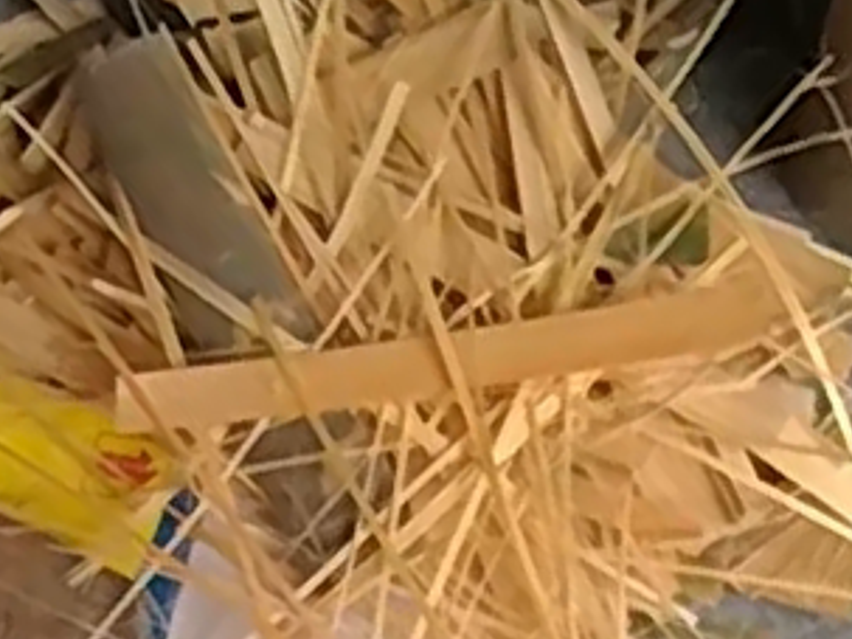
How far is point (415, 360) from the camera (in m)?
0.641
